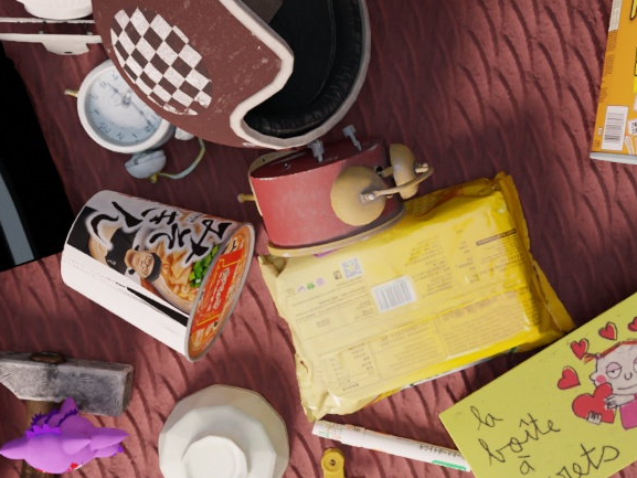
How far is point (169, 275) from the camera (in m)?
0.776
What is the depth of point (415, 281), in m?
0.835
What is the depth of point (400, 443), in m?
0.901
